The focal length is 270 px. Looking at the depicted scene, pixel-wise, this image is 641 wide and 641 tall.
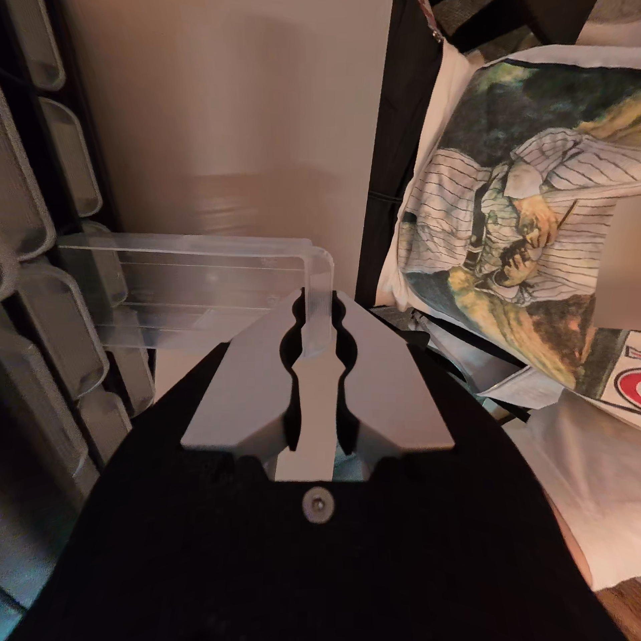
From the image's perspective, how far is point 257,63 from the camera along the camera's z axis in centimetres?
20.4

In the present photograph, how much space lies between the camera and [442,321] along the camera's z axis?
0.66m

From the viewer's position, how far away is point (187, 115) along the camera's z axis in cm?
20.0

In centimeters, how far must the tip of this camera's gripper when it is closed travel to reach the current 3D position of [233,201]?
14.8

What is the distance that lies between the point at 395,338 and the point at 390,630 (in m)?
0.07

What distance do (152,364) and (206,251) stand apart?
0.517 ft

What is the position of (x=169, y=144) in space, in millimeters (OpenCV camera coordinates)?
(-114, -133, 202)

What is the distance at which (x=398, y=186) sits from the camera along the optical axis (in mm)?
362

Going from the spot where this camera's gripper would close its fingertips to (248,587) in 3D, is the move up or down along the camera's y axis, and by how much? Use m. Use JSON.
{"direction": "down", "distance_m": 0.055}

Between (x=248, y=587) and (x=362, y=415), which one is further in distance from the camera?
(x=362, y=415)

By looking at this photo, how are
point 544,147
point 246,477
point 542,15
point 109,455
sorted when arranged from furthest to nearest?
point 542,15 → point 544,147 → point 109,455 → point 246,477

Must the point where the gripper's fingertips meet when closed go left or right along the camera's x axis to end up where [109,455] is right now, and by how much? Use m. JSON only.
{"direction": "left", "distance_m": 0.102}

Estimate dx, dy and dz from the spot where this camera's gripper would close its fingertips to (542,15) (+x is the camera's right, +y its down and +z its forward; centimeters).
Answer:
(26.0, -34.4, 16.4)

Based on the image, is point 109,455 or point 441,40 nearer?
point 109,455

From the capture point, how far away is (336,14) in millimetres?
211

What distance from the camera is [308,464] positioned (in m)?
0.48

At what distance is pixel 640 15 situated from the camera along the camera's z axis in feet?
1.11

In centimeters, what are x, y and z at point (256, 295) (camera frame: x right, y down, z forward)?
(-3.8, -1.5, 16.0)

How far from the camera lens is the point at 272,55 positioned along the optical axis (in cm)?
20.5

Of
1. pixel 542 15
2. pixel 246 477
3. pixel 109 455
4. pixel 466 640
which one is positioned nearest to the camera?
pixel 466 640

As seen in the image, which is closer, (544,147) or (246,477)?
(246,477)

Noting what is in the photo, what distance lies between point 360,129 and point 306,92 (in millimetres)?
60

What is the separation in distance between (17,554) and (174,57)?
0.865 ft

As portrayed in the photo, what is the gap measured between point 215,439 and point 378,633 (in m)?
0.05

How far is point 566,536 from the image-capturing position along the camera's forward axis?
242 mm

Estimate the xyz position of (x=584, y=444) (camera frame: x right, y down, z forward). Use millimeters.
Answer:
(288, 135, 293)

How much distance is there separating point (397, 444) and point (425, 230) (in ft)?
1.15
